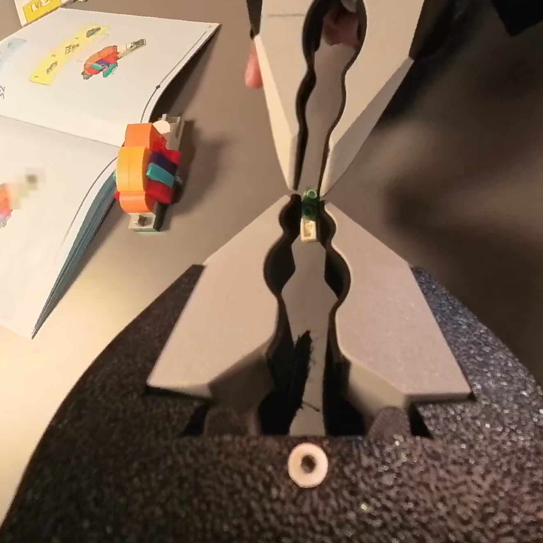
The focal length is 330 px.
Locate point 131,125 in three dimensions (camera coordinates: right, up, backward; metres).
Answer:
(-0.080, 0.087, -0.193)

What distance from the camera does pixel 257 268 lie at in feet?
0.31

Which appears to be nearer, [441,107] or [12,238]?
[441,107]

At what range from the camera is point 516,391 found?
6.2cm

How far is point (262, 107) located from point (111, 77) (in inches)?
4.47

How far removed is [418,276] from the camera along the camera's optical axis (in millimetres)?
89

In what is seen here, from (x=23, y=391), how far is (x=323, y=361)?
160mm

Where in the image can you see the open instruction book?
(18,184)

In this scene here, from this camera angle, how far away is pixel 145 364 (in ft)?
0.24

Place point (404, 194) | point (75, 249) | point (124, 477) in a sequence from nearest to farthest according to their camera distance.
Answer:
point (124, 477), point (404, 194), point (75, 249)

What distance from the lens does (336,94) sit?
7.69 inches

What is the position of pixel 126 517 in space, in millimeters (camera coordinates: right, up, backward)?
(-19, -32, -51)

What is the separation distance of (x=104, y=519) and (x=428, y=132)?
0.20 meters

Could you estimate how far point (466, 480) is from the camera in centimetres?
4.9

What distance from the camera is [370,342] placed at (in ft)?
0.24

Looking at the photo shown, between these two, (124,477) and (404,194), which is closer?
(124,477)

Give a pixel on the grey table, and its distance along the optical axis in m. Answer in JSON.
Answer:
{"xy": [506, 227], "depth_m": 0.148}

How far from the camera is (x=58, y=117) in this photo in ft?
0.81

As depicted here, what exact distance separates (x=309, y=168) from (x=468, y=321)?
135 mm
